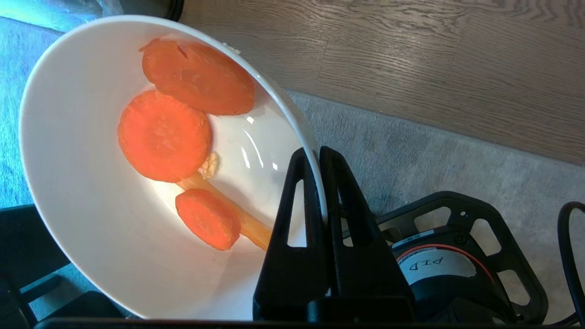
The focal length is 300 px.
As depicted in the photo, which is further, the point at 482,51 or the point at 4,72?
the point at 4,72

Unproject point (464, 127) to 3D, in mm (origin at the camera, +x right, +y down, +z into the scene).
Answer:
(402, -90, 692)

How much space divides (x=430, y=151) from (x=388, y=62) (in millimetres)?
241

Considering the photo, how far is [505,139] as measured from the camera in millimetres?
675

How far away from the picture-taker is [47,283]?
1116 mm

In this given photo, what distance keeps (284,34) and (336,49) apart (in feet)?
0.466

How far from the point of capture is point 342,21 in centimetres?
71.6

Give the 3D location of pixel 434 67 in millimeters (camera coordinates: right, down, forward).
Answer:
(328, -229, 684)

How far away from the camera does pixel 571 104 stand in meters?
0.631

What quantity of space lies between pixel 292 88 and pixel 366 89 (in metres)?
0.192

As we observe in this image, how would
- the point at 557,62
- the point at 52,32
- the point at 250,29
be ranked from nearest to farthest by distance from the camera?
1. the point at 557,62
2. the point at 250,29
3. the point at 52,32

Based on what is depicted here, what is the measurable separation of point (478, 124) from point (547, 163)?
0.566 ft

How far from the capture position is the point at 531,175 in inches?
26.52

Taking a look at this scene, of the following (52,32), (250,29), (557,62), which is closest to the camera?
(557,62)

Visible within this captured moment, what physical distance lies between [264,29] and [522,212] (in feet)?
2.569

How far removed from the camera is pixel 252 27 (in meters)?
0.778

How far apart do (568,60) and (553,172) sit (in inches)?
9.58

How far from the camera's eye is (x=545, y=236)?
0.690 m

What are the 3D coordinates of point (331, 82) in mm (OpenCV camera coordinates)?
(95, -211, 751)

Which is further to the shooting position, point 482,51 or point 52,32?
point 52,32

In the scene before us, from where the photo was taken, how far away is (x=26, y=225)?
90.2 cm

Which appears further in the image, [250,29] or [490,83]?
[250,29]

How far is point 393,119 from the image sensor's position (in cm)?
72.8
